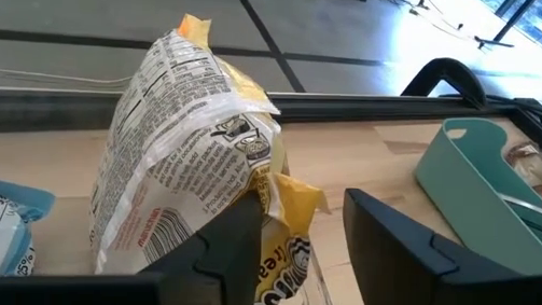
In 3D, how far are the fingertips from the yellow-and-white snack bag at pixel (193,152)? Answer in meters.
0.039
